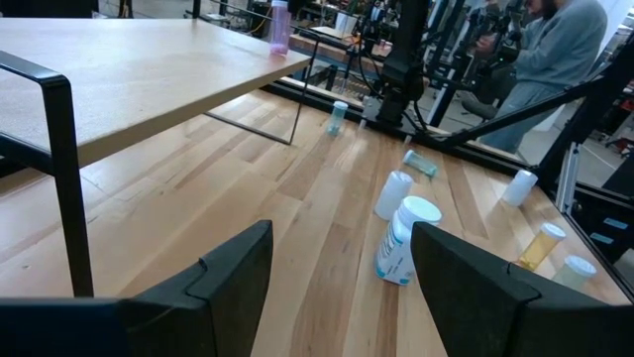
Operator: To get rid of the white jar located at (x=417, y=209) with a single half-width crop, which side should I cut away, left or right?
Robot: Right.
Operator: Moving from the white jar to the white cap located at (x=576, y=262), does the horizontal pixel coordinate increase?
Robot: Yes.
Operator: If the image were cropped to keep only x < width / 2, would the white cap located at (x=576, y=262) be cut out?
Robot: Yes.
